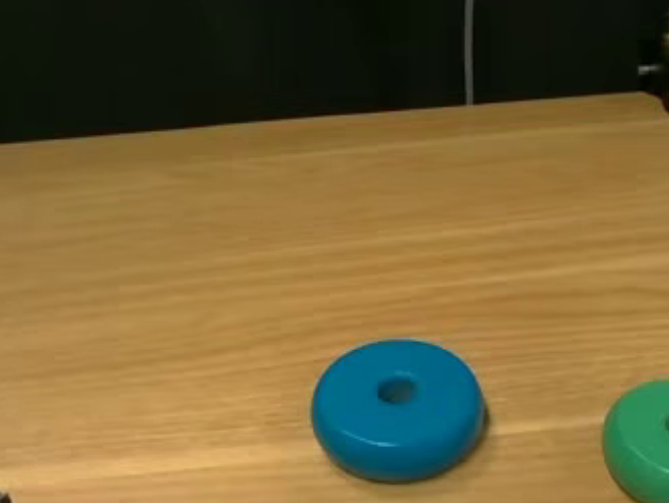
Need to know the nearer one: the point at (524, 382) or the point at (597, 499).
the point at (597, 499)
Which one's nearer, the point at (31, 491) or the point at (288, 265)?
the point at (31, 491)
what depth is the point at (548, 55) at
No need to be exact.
69cm
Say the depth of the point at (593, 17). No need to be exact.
67cm
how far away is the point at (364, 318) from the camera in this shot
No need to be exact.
38cm
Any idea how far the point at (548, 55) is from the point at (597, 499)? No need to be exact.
50cm
